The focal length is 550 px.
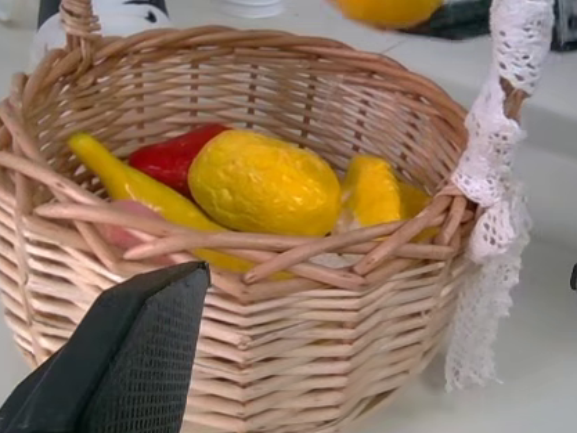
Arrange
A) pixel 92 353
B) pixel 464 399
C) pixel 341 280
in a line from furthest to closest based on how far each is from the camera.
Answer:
pixel 464 399 → pixel 341 280 → pixel 92 353

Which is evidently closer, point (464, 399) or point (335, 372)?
point (335, 372)

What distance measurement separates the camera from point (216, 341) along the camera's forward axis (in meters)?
0.161

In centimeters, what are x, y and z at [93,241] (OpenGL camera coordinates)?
(-5.3, -0.7, -15.4)

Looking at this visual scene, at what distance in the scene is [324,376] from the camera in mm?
182

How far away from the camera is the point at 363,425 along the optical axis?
8.60 inches

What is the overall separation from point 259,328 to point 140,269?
3.7 cm

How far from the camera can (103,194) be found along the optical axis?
261 millimetres

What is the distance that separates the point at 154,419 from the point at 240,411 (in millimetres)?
110

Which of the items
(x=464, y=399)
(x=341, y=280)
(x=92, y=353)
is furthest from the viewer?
(x=464, y=399)

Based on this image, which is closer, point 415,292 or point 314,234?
point 415,292

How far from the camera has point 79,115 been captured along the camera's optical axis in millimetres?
262

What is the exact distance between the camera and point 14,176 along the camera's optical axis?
0.579ft

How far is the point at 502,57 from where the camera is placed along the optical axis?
15.3cm

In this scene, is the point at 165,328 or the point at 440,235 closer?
the point at 165,328

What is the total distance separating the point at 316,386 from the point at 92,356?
126 mm

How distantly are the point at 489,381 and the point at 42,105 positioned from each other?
224 millimetres

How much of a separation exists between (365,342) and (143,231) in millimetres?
79

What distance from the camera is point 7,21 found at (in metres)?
0.508

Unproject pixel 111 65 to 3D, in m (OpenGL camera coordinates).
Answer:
(-0.082, 0.071, -0.269)

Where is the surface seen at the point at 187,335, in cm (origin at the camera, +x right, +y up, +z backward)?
(-1.7, -2.0, -9.4)

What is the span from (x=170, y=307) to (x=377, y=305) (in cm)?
9.5

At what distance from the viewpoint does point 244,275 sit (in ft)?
0.490
